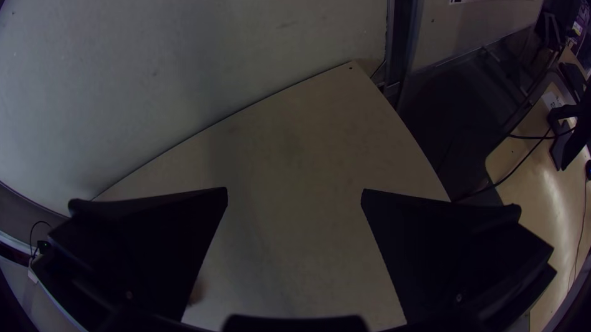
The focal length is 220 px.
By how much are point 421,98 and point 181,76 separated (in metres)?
0.721

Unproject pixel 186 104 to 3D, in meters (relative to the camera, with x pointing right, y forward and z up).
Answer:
(-0.235, 0.405, 0.126)

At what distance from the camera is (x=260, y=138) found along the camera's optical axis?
1.383 feet

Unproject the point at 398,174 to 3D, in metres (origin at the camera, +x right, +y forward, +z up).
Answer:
(0.174, 0.334, -0.019)

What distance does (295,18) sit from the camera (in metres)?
0.317

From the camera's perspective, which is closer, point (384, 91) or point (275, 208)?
point (275, 208)

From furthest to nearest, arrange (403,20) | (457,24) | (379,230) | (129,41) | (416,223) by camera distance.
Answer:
(457,24), (403,20), (129,41), (379,230), (416,223)

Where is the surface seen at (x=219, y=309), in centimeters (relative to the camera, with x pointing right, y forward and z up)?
(-14.0, 32.2, -27.9)

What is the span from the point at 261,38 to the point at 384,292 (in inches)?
19.03

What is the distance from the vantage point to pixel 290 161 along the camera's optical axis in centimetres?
39.0

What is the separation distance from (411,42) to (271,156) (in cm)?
46.1

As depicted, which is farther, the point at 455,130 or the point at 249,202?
the point at 455,130

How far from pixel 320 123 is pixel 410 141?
174 mm

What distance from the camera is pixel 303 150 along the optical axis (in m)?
0.392

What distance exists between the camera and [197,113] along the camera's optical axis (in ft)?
1.441

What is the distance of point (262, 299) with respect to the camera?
0.316 metres

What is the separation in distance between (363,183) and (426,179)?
11.3cm

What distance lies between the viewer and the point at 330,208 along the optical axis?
34.6 cm

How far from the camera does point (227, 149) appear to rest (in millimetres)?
433

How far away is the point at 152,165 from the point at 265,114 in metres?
0.338

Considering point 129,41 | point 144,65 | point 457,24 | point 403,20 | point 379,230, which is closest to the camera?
point 379,230

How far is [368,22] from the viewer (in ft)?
1.193

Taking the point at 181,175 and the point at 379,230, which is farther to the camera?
the point at 181,175
